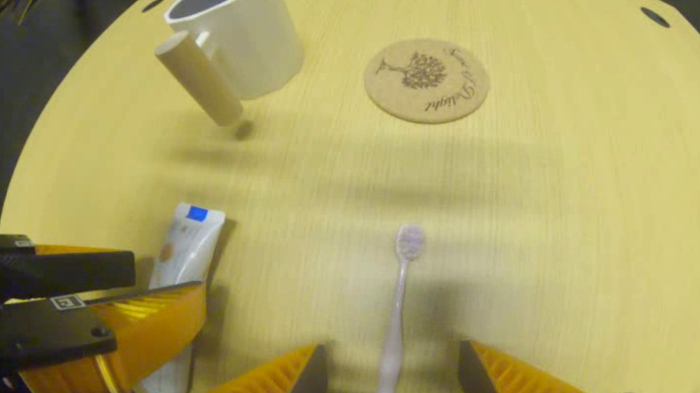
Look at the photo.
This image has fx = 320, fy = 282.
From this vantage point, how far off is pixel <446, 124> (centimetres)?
18.5 cm or so.
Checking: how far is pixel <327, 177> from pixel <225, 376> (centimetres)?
They're about 14.9 cm apart.
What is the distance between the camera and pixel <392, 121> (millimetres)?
Estimated at 191 mm.
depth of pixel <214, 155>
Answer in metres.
Maybe 0.206 m.
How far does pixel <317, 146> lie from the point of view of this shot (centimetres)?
I'd estimate 19.3 cm.
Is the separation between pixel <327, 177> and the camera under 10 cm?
nope
